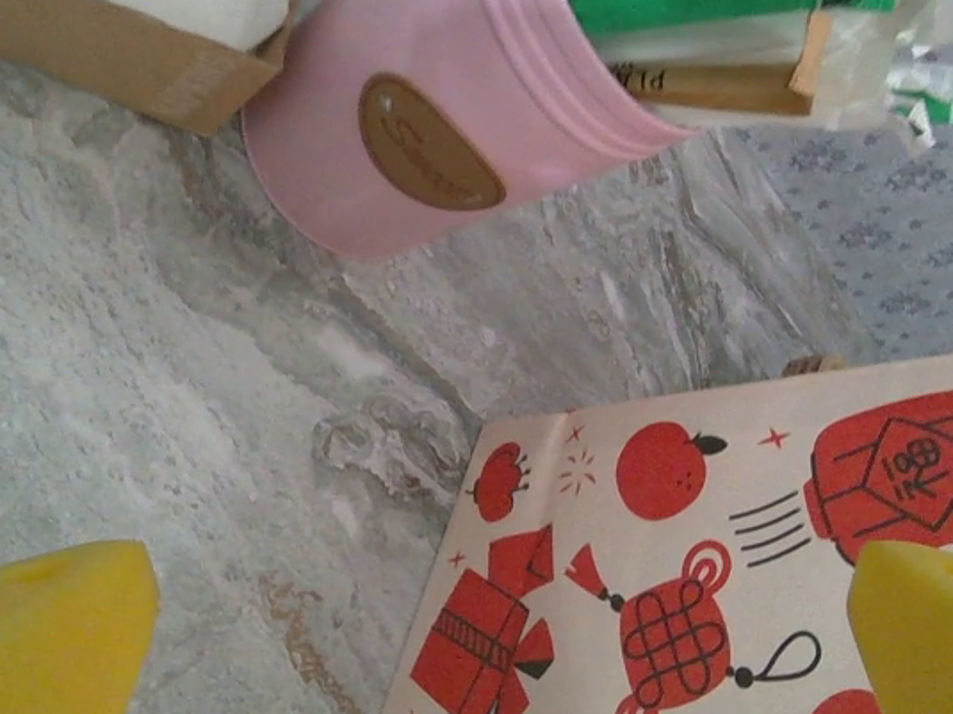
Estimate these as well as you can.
> Given the brown cardboard carrier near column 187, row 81 and the red bag near column 936, row 469, which one is farther from the end-effector's fingertips?
brown cardboard carrier
> To open up space between the gripper and the pink cup, which way should the gripper move sideways?
right
> In the wrist camera image, which vertical direction is the red bag near column 936, row 469 from the pink cup? Reply with down or up.
down
